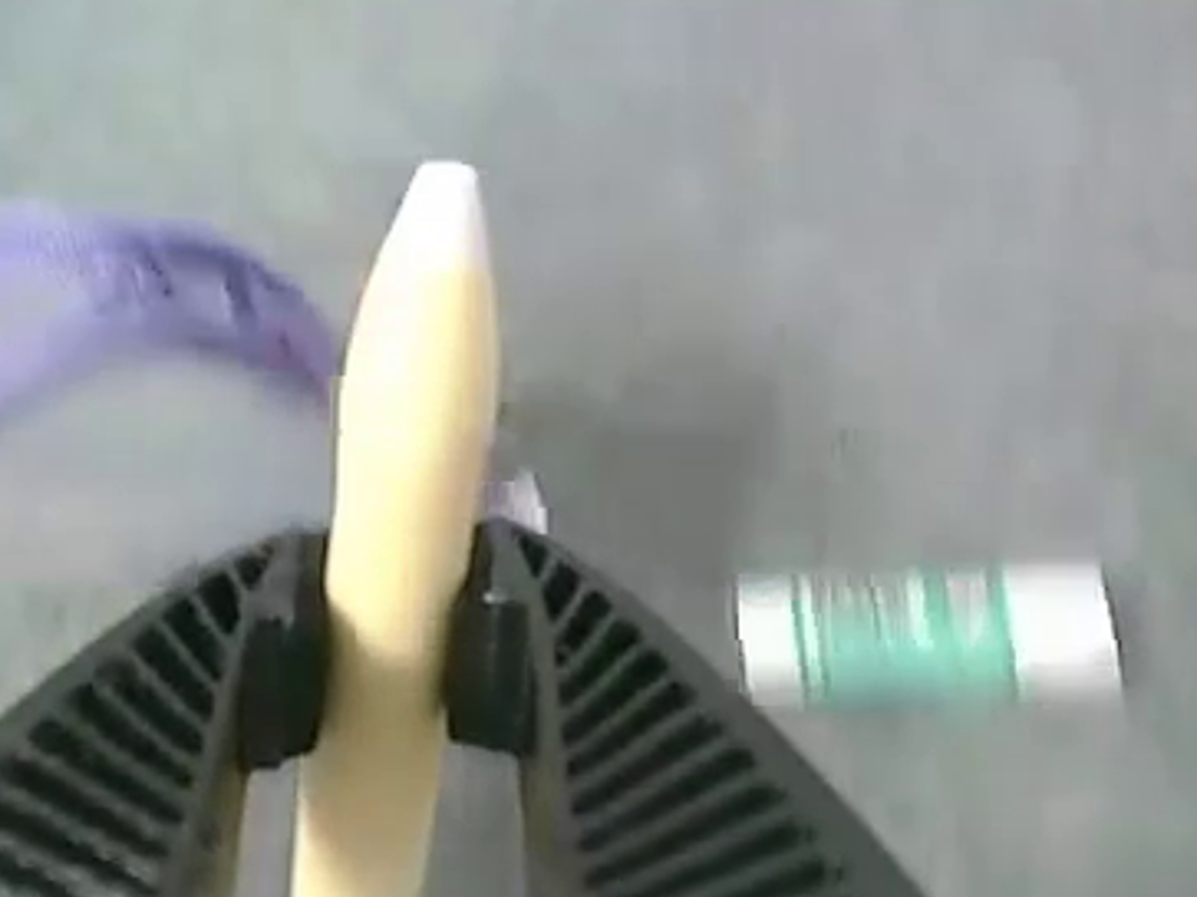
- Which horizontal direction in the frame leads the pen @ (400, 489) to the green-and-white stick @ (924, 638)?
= right
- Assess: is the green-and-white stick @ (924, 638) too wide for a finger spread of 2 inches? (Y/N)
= N
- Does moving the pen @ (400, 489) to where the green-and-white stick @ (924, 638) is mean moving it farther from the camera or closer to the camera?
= farther
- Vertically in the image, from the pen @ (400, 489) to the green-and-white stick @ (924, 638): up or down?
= down
